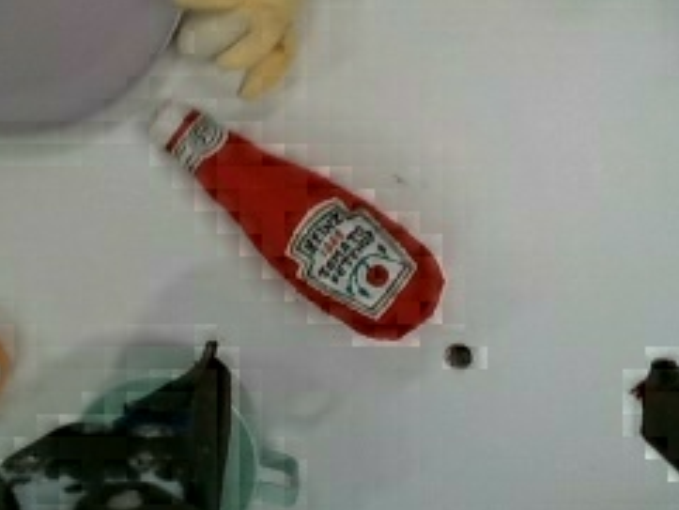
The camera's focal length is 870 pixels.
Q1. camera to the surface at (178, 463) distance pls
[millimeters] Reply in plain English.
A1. About 113 mm.

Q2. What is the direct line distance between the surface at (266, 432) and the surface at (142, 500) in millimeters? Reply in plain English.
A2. That's roughly 471 mm.

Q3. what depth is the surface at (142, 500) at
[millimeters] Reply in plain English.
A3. The surface at (142, 500) sits about 100 mm away.

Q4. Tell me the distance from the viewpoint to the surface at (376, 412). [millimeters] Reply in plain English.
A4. Its depth is about 569 mm.

